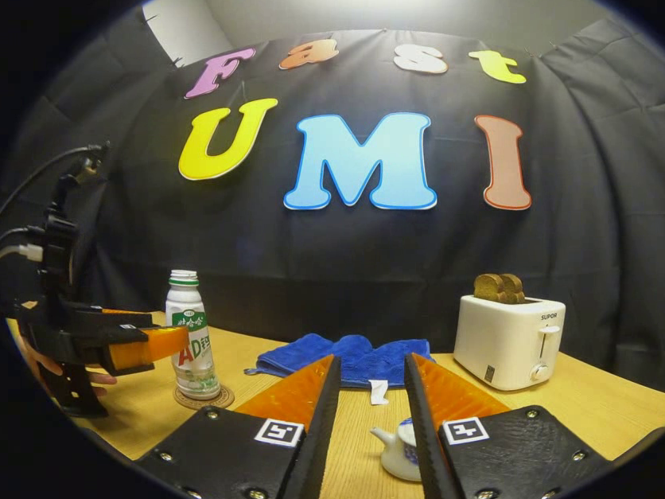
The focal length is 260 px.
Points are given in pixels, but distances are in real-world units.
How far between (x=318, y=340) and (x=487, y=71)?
3.572ft

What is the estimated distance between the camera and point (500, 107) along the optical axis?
1.702 ft

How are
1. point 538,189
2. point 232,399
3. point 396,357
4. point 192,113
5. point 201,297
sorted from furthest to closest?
1. point 192,113
2. point 201,297
3. point 538,189
4. point 396,357
5. point 232,399

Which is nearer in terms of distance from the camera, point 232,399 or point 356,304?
point 232,399

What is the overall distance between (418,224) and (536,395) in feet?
1.511

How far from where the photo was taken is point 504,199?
1.650ft

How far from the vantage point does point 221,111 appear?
68.3cm

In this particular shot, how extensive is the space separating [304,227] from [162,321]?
1.738 ft

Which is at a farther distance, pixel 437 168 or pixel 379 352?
pixel 437 168

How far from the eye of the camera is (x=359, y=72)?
0.628 m

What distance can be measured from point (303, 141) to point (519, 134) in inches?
23.95

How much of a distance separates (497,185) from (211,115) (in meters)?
0.915

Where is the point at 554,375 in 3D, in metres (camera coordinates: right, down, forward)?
(0.387, 0.264, 0.266)

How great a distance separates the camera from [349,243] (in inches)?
22.10

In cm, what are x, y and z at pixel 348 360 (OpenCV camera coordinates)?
(2.2, 22.2, 40.6)

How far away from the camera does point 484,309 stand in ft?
1.177

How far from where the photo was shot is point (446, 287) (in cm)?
51.9

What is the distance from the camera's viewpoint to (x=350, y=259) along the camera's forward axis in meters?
0.560

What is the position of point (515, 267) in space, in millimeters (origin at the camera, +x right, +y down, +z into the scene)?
(431, 51, 489)

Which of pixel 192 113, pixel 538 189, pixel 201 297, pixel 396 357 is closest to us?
pixel 396 357

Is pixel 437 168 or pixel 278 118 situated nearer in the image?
pixel 437 168

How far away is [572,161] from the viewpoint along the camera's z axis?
42.1 cm

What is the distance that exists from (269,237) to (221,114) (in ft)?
1.754
